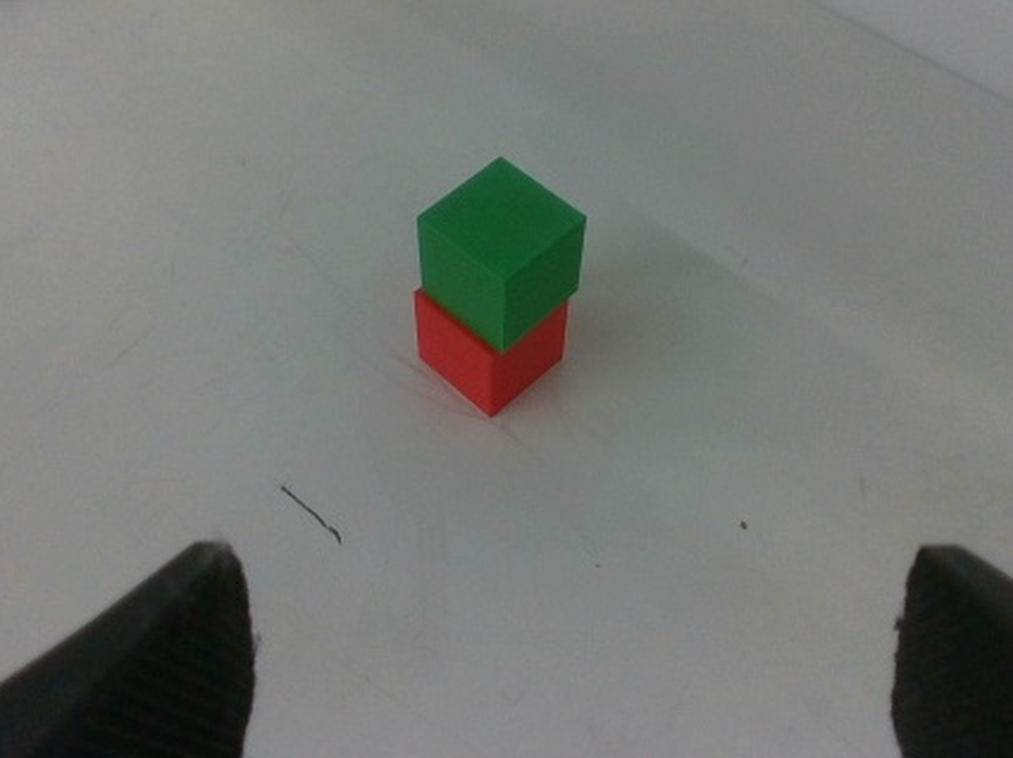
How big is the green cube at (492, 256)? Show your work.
True size: about 7.0 cm
Edge pixels: (443, 306), (555, 195)
Size in the image = sqrt((555 - 443)^2 + (306 - 195)^2) = 158 px
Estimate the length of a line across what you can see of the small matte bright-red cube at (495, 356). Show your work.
True size: about 6.5 cm
Edge pixels: (420, 350), (555, 362)
Size in the image = sqrt((555 - 420)^2 + (362 - 350)^2) = 136 px
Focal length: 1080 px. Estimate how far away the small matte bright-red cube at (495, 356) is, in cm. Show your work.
Distance from the camera = focal length * true size / size in the image = 1080 * 6.5 / 136 = 51.6 cm
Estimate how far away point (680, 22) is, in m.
0.662
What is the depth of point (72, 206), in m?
0.570
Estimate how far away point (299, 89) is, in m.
0.622
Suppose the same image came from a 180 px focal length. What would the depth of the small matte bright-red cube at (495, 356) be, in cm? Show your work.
Distance from the camera = focal length * true size / size in the image = 180 * 6.5 / 136 = 8.6 cm
